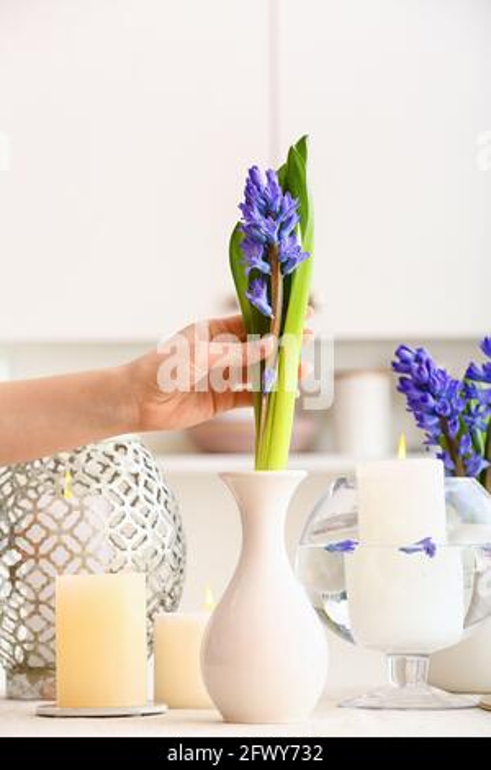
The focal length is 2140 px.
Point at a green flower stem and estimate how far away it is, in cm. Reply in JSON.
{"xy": [275, 335], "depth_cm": 158.9}
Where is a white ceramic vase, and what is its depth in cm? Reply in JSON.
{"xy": [264, 618], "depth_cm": 156.3}
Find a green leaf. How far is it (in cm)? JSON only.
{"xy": [293, 321], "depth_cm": 158.9}
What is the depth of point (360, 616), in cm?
165.9
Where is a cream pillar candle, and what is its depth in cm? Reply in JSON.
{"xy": [100, 641], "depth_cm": 167.5}
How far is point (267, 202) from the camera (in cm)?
155.7
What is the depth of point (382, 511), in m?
1.67
